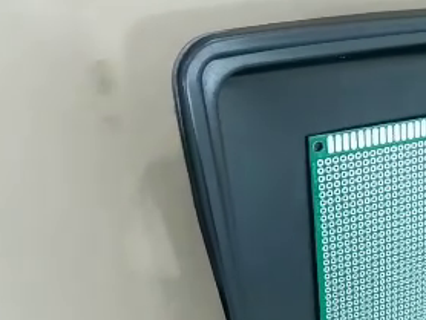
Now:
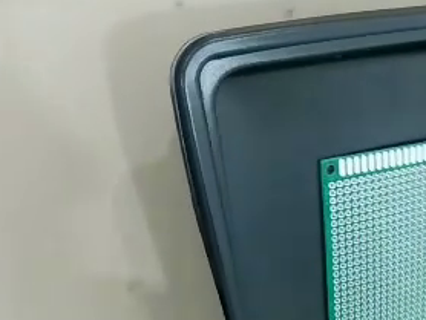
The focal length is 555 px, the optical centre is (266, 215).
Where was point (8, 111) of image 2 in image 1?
out of view
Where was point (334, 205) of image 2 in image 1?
moved
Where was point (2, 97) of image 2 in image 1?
out of view
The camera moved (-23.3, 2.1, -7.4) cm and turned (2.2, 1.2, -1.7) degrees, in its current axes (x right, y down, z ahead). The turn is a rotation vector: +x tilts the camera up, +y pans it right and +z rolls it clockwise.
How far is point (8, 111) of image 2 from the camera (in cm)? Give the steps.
Same point in image 1: out of view, so can't triangulate
Depth by eye ≈ 13.7 cm
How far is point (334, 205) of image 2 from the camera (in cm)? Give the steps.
Same point in image 1: it moved, so can't triangulate
Depth by eye ≈ 15.7 cm
